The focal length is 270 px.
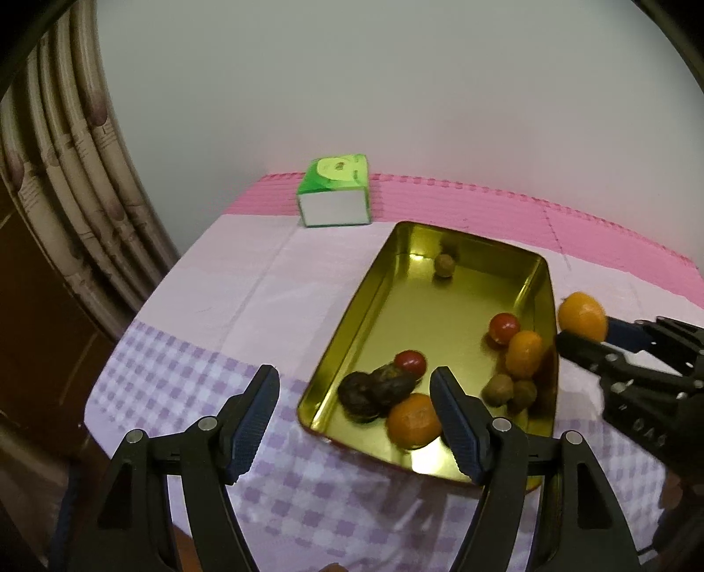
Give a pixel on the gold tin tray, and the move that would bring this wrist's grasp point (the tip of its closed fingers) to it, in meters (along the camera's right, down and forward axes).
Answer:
[361,308], offset (0.007, -0.025, 0.113)

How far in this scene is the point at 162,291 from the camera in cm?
32.5

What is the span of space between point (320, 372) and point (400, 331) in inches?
3.74

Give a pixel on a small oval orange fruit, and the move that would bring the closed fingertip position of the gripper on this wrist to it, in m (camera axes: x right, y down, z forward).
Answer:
[524,354], offset (0.139, 0.012, 0.054)

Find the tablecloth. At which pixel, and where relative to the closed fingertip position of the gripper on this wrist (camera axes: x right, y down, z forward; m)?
[247,282], offset (-0.132, -0.054, 0.187)

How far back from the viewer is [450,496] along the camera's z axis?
152mm

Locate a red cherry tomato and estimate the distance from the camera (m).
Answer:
[410, 362], 0.204 m

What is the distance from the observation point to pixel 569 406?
0.580 feet

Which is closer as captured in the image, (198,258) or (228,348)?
(228,348)

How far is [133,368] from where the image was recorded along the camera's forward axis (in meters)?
0.24

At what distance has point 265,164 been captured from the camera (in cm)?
52.6

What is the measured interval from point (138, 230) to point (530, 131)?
112.9 centimetres

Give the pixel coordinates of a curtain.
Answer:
[75,185]

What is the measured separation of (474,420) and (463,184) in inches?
18.50

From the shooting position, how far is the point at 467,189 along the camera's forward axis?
0.42m

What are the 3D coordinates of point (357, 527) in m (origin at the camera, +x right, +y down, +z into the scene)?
(0.003, 0.167, 0.144)

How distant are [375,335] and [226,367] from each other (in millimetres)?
150

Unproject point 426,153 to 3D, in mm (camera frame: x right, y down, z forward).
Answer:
(129, -256, 421)

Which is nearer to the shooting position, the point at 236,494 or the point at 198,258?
the point at 236,494

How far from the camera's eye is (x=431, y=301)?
272mm

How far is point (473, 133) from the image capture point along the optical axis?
0.36 metres

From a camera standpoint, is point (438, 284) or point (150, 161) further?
point (150, 161)
